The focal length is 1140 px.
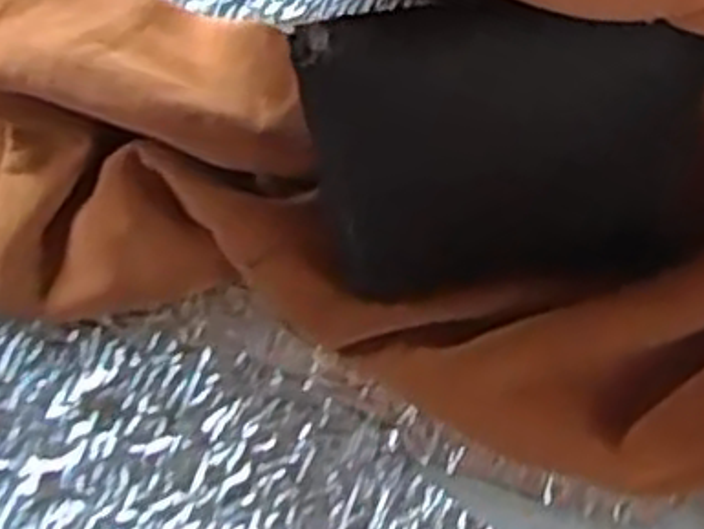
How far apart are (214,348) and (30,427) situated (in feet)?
0.180

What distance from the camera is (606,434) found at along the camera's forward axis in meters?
0.306

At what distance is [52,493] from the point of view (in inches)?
13.31

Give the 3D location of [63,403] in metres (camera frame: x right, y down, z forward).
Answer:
(-0.081, 0.038, 0.345)

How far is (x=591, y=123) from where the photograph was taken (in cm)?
25.4

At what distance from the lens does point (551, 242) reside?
0.298 meters

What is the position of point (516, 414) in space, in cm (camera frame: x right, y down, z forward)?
(4.5, 4.0, 31.0)

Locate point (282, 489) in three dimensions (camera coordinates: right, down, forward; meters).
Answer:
(-0.018, 0.061, 0.330)

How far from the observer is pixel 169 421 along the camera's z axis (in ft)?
1.111

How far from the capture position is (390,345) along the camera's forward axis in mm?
316

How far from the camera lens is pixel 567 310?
311mm

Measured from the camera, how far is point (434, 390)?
0.314 meters

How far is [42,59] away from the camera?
1.031 ft

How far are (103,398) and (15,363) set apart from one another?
0.093 ft
